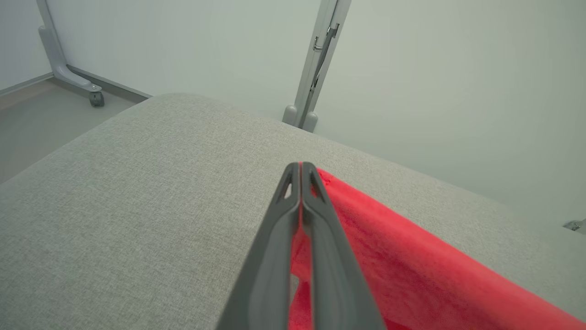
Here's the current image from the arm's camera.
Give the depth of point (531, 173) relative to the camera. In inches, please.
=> 23.6
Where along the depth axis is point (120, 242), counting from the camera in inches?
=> 7.3
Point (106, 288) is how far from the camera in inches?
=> 6.3
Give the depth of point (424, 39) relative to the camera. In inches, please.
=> 19.2
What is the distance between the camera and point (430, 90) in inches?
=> 21.6
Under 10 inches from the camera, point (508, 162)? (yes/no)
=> no
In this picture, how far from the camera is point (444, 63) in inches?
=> 19.8
